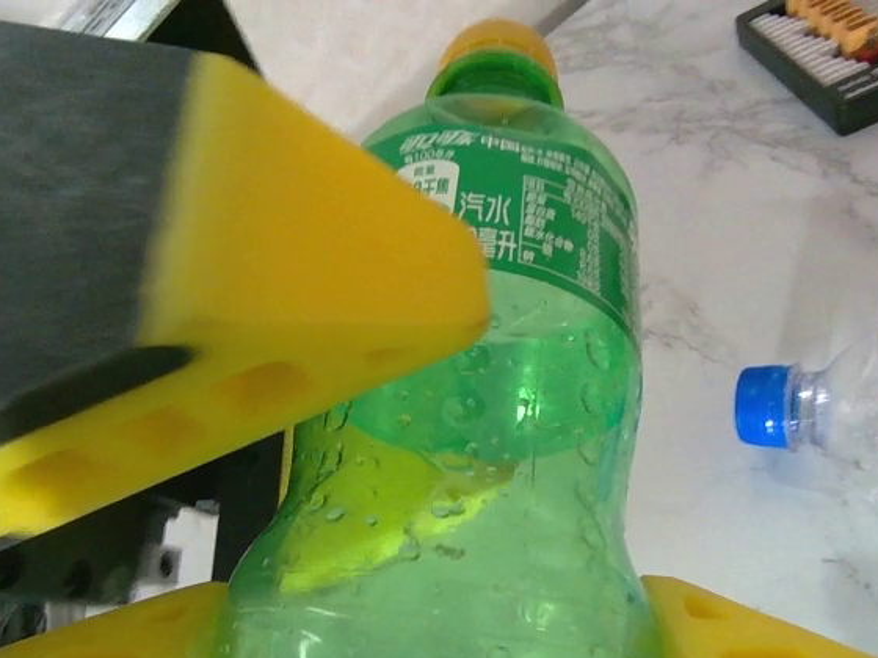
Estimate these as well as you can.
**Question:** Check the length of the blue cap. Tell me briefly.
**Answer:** 2.8 centimetres.

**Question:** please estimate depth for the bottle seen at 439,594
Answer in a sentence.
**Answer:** The depth is 6.8 centimetres.

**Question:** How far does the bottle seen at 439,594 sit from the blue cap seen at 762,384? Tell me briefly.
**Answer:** 19.3 centimetres or so.

